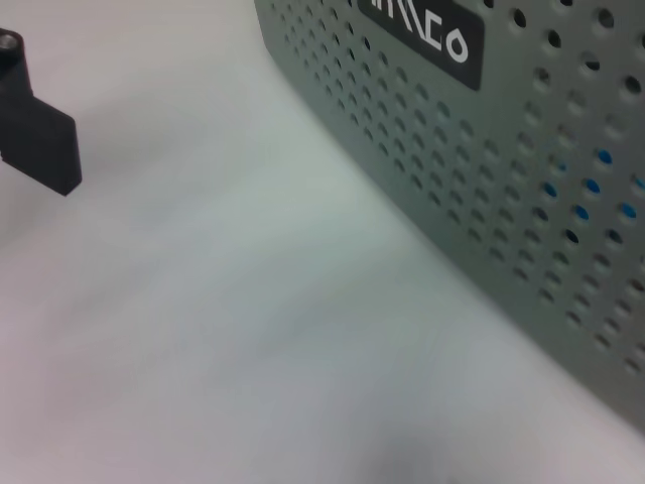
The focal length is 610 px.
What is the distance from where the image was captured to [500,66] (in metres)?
0.146

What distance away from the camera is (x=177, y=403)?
0.216 metres

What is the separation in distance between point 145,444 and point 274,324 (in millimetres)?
60

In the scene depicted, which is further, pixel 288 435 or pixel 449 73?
pixel 288 435

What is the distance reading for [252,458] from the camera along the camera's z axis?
20.3 cm

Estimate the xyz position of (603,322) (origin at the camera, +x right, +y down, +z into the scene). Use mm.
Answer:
(75, 21, 168)

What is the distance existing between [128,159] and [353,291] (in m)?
0.129

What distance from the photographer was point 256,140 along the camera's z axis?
11.27 inches

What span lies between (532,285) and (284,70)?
0.522ft

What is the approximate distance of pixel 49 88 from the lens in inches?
12.65

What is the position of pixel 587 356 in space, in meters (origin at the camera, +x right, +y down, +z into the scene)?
(0.078, 0.033, 0.185)

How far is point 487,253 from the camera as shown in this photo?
0.652ft

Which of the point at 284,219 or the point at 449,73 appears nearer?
the point at 449,73

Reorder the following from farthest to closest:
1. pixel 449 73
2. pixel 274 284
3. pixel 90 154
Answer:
pixel 90 154 > pixel 274 284 > pixel 449 73

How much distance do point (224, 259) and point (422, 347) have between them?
0.087 meters

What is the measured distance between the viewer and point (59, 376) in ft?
0.741

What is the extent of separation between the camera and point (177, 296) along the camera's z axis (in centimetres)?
24.1

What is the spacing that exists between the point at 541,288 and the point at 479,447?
5.6 cm

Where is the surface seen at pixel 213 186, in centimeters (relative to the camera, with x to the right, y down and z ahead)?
(-5.1, -2.7, 27.3)

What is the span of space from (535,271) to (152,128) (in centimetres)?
19.8

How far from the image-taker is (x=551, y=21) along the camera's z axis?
125 mm

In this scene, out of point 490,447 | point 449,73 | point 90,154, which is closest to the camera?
point 449,73

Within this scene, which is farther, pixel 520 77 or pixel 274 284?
pixel 274 284
